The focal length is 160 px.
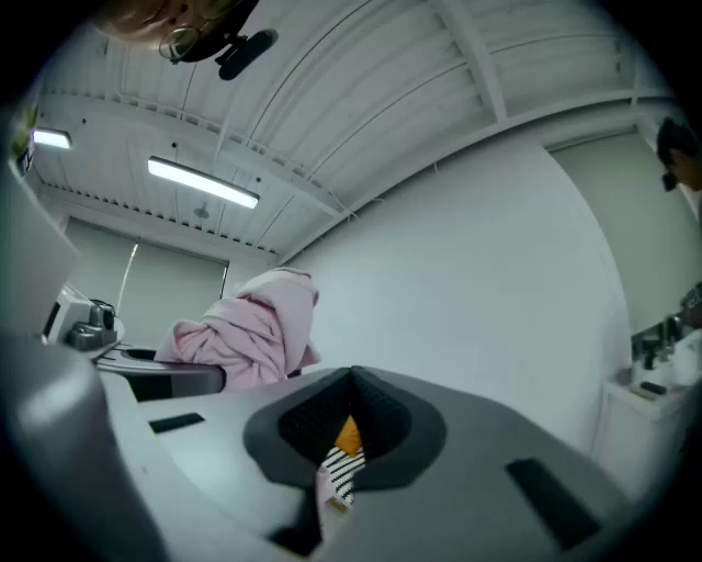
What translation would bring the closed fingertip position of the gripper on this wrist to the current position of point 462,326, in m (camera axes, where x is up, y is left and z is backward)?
(-0.246, -0.757, -0.878)

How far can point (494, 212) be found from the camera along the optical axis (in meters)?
0.952

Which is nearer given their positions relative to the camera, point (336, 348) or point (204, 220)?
point (336, 348)

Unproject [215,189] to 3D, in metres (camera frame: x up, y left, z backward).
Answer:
(0.883, 1.291, -1.180)

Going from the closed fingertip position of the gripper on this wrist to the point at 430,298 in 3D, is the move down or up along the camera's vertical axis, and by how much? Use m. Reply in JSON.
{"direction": "down", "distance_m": 0.065}

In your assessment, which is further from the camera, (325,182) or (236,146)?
(325,182)

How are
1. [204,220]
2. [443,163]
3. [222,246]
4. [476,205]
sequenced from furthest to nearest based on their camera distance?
[222,246], [204,220], [443,163], [476,205]

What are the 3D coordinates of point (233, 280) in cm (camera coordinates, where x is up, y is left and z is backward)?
(3.5, 199.6, -243.4)

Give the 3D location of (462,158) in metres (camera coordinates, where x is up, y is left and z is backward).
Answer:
(1.171, -1.042, -1.172)

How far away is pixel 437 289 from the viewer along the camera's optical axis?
116.6cm

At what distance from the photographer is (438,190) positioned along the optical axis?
1309 mm

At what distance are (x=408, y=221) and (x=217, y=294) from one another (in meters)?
3.024

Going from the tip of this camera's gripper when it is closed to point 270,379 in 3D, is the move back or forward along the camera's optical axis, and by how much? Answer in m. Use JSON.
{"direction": "forward", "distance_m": 0.032}

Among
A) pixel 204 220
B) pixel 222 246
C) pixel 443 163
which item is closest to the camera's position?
pixel 443 163

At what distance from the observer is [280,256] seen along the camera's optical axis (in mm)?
3085

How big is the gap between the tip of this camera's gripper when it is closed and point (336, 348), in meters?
1.754

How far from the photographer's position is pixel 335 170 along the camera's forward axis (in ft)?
5.134

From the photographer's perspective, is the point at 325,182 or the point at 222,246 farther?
the point at 222,246

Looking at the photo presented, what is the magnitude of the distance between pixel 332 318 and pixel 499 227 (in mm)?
1778

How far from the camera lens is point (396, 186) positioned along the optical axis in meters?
1.667

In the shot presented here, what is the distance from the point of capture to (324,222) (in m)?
2.194

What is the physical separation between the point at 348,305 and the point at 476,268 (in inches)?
48.53

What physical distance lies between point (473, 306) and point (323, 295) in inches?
64.12

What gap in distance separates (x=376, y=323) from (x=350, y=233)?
3.761 ft

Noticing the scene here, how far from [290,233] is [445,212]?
2209mm

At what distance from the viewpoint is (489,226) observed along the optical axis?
96.7 cm

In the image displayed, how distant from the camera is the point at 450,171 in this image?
1247mm
